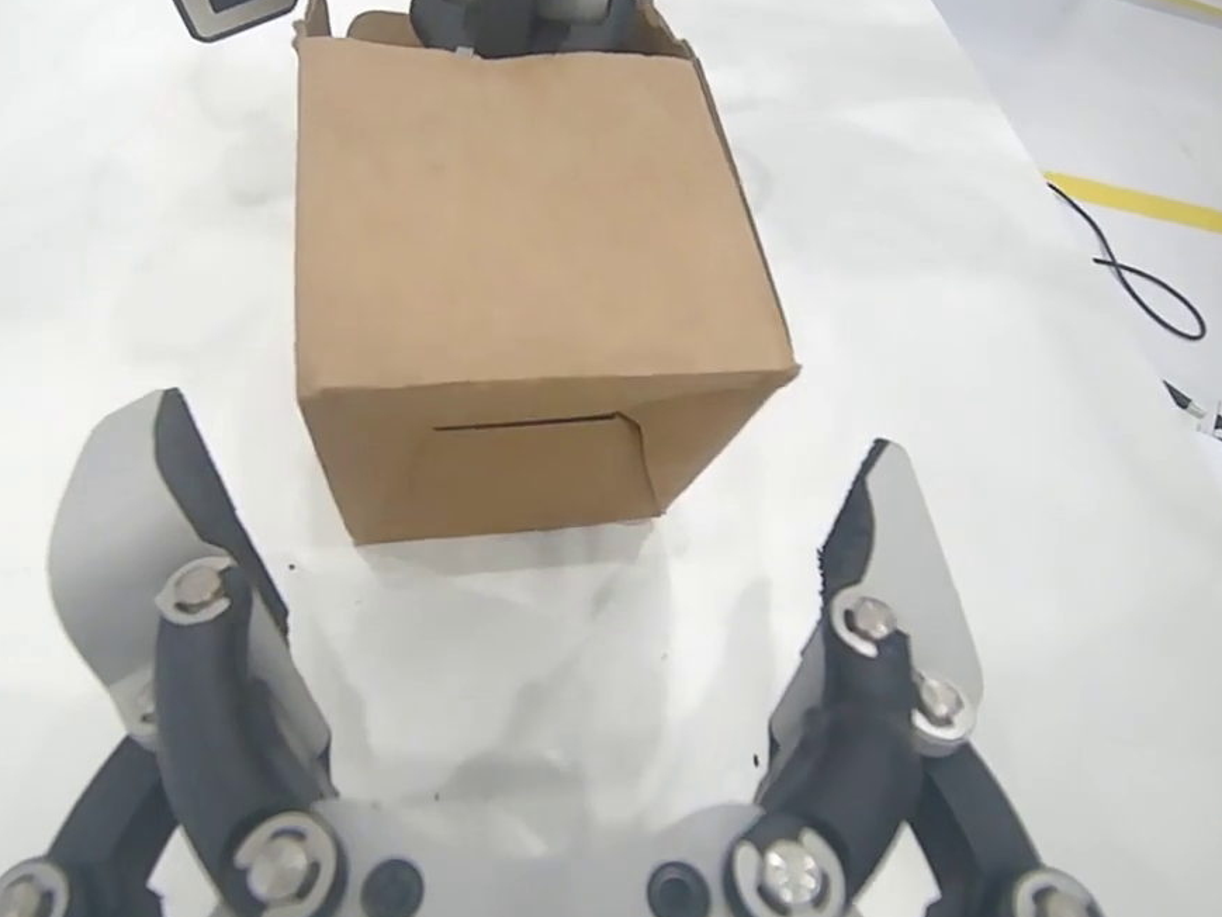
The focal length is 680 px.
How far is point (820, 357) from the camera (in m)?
0.23
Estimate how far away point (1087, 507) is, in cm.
20.8
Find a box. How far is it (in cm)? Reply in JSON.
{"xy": [542, 314], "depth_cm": 10.4}
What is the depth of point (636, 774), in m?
0.14
